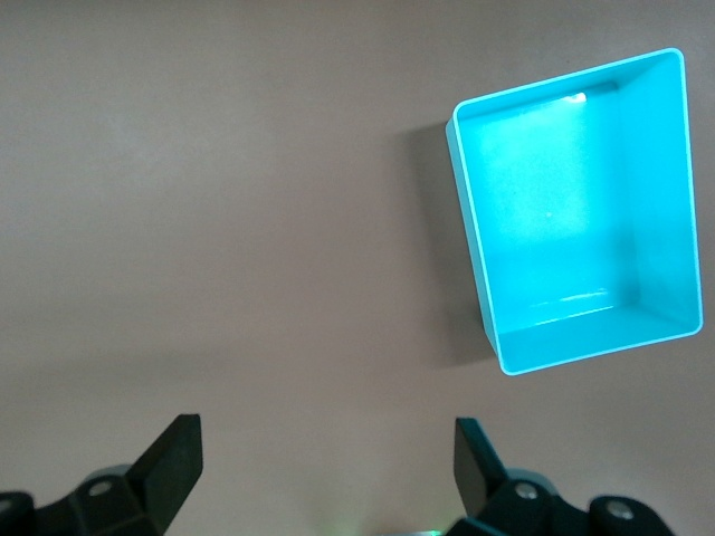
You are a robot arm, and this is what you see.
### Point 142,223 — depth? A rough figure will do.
Around 0.58 m

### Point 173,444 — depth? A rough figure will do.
Around 0.13 m

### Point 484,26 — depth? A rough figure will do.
Around 0.52 m

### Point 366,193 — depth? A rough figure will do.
Around 0.57 m

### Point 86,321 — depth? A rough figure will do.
Around 0.61 m

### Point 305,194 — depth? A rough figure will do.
Around 0.57 m

